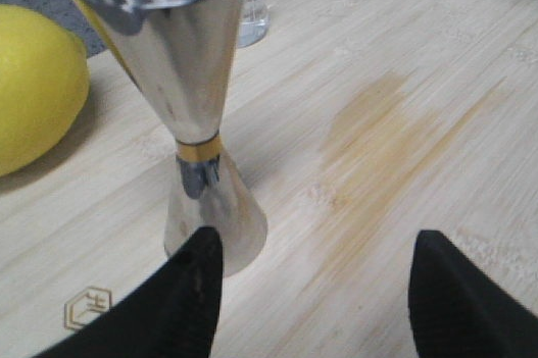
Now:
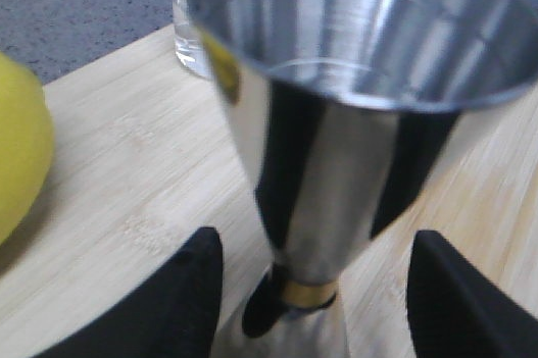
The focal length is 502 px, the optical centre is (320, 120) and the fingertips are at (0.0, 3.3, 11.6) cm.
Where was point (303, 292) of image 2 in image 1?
[188, 150]
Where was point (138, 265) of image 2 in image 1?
[140, 165]
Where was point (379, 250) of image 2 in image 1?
[311, 164]
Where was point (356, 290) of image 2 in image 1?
[286, 188]
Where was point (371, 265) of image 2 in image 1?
[302, 173]
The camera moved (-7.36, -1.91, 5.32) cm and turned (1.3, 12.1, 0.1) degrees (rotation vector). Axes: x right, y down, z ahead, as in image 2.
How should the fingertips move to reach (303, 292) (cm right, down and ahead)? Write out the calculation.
Same point in image 1: (188, 150)
Lens distortion: small
Without the rotation = (188, 150) rotated by (-1.3, -12.1, -0.1) degrees = (66, 165)
Disparity in x = 66 - 303 = -237 px
Pixels from centre = 66 - 320 = -254 px
Depth = (focal length * move right - pixels from centre * move ahead) / disparity = (502 * (-7.36) - (-254) * 5.32) / (-237) = (-3694.72 - (-1351.28)) / (-237) = -2343.44 / (-237) = 9.9 cm
Right of the camera = (x - centre x) * depth / focal length = (303 - 320) * 9.9 / 502 = -0.3 cm
Down from the camera = (y - centre y) * depth / focal length = (292 - 120) * 9.9 / 502 = 3.4 cm
From the fingertips = (right, down, depth) - fingertips = (-0.3, 3.4, 9.9) - (0.0, 3.3, 11.6) = (-0.3, 0.1, -1.7) cm
Is that point where the fingertips would close? yes
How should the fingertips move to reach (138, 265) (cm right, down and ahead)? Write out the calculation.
Same point in image 1: (140, 165)
Lens distortion: small
Without the rotation = (140, 165) rotated by (-1.3, -12.1, -0.1) degrees = (8, 182)
Disparity in x = 8 - 138 = -130 px
Pixels from centre = 8 - 320 = -312 px
Depth = (focal length * move right - pixels from centre * move ahead) / disparity = (502 * (-7.36) - (-312) * 5.32) / (-130) = (-3694.72 - (-1659.84)) / (-130) = -2034.88 / (-130) = 15.7 cm
Right of the camera = (x - centre x) * depth / focal length = (138 - 320) * 15.7 / 502 = -5.7 cm
Down from the camera = (y - centre y) * depth / focal length = (265 - 120) * 15.7 / 502 = 4.5 cm
From the fingertips = (right, down, depth) - fingertips = (-5.7, 4.5, 15.7) - (0.0, 3.3, 11.6) = (-5.7, 1.2, 4.1) cm
Is that point where the fingertips would close? no
